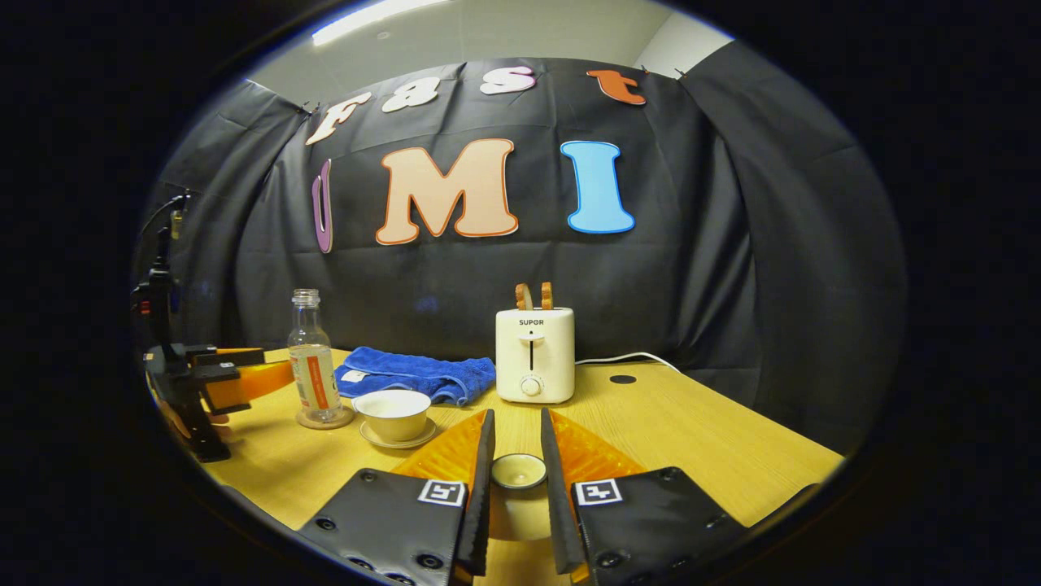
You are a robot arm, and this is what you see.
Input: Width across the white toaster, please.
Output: 12.5 centimetres
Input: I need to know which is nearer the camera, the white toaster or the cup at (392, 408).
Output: the cup
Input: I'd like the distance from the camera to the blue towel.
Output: 41.1 centimetres
